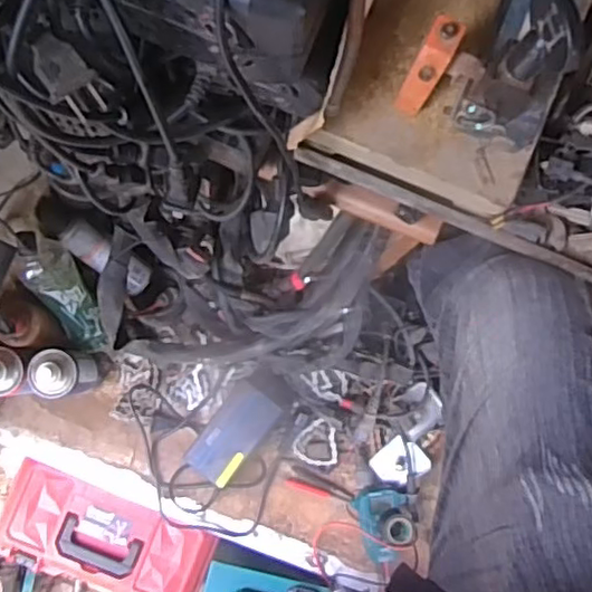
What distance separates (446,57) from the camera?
1.346 ft

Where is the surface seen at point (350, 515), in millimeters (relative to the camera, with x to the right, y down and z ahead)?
(80, 333, 1021)

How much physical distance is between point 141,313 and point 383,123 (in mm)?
577

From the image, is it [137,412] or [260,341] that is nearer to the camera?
[260,341]

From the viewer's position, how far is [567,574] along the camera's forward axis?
0.467 meters

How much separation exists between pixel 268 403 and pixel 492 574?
1.757ft

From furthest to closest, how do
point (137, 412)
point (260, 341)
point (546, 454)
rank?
point (137, 412)
point (260, 341)
point (546, 454)

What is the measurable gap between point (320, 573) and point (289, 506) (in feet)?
0.358

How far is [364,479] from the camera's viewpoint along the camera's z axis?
1.019 metres

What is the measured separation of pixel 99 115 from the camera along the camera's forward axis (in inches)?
15.43

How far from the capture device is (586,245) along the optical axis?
1.742ft

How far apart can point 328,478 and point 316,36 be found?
766 millimetres

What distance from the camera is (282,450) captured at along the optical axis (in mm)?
1014

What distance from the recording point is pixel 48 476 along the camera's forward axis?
1132 millimetres

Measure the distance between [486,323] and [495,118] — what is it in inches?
6.34

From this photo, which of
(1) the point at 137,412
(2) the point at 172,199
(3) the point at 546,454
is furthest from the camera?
(1) the point at 137,412

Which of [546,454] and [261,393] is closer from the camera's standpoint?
[546,454]

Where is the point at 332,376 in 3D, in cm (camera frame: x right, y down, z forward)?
(5.2, 12.1, 100.0)

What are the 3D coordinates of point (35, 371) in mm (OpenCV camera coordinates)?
(-336, 99, 868)

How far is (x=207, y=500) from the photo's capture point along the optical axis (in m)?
1.006

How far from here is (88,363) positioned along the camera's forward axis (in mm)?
993

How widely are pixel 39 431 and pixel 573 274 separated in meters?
0.808
